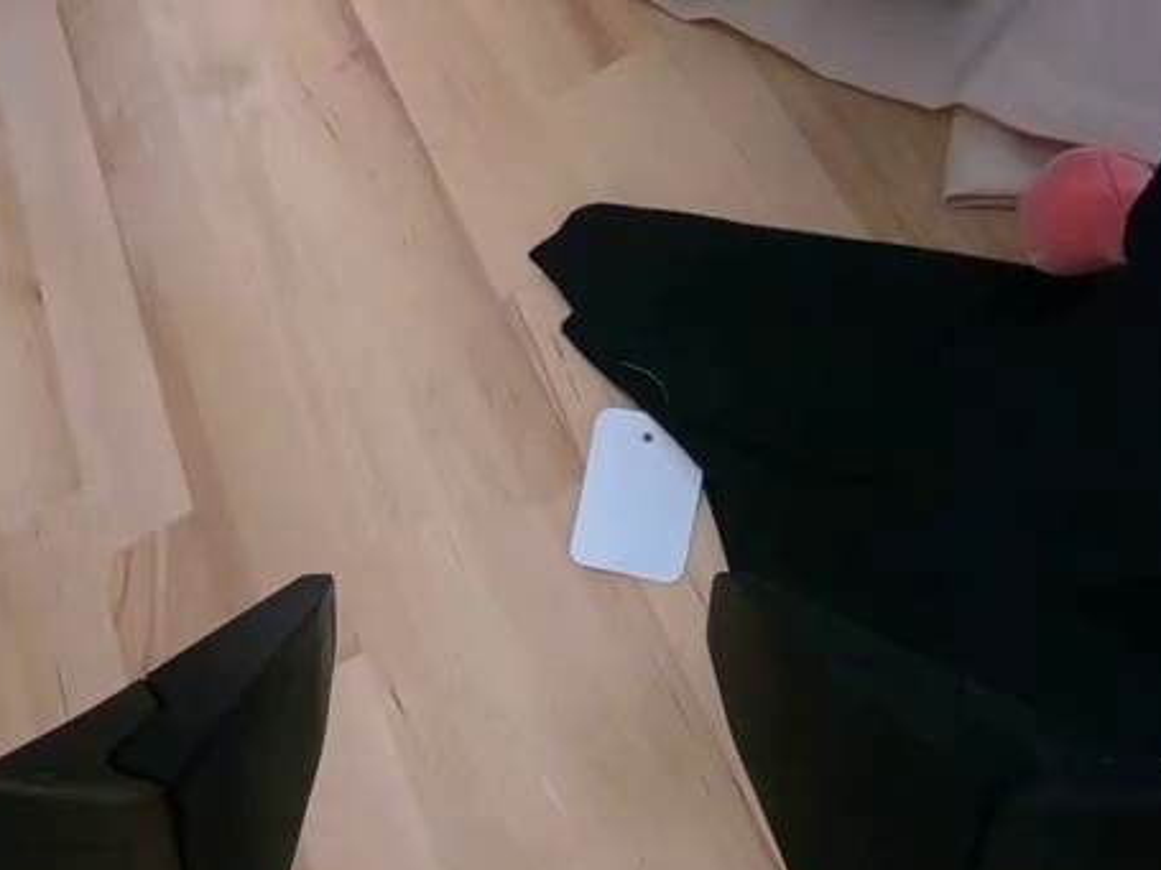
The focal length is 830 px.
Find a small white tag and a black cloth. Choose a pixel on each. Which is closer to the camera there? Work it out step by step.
Small white tag: at (644, 475), depth: about 26.2 cm
Black cloth: at (978, 432), depth: about 23.0 cm
Comparison: 23.0 < 26.2
Answer: black cloth
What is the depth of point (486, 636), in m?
0.27
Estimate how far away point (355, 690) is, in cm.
27.9
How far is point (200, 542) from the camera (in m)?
0.32
